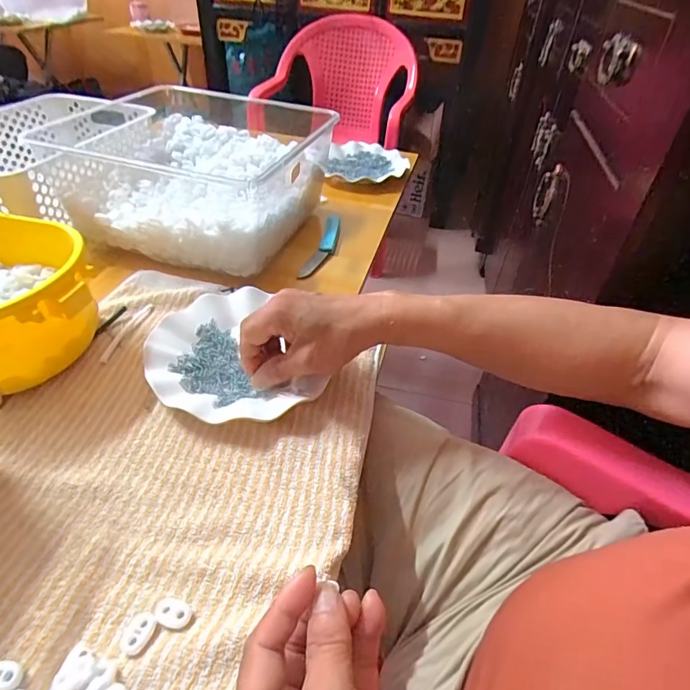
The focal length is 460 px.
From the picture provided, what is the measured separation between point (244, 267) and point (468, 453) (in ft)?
1.101

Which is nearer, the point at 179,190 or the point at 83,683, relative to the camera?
the point at 83,683

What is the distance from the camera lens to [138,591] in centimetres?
30.2

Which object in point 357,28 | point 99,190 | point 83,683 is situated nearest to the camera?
point 83,683

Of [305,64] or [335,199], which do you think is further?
[305,64]

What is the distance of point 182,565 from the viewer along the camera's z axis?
313mm

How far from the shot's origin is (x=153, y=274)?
0.565 m

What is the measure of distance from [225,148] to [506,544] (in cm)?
64.4

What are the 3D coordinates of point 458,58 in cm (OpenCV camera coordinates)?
(38.0, -95.8, 152.5)

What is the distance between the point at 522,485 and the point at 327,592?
241mm

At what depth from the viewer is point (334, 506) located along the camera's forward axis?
352mm

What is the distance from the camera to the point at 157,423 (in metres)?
0.401

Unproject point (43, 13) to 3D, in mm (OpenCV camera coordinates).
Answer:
(-1377, -1514, 2077)

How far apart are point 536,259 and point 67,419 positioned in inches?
59.66

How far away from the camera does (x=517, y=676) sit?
259 mm

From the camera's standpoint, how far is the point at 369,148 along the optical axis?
2.971 ft

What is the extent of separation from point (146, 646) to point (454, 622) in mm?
232

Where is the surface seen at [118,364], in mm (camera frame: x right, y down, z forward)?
(-226, 19, 454)

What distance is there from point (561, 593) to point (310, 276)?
0.445 meters

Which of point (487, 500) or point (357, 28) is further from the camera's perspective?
point (357, 28)

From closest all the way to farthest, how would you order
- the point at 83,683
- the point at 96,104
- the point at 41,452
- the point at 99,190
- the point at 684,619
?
1. the point at 684,619
2. the point at 83,683
3. the point at 41,452
4. the point at 99,190
5. the point at 96,104

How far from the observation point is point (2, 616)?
28.6 cm

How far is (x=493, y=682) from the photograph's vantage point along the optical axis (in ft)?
0.898
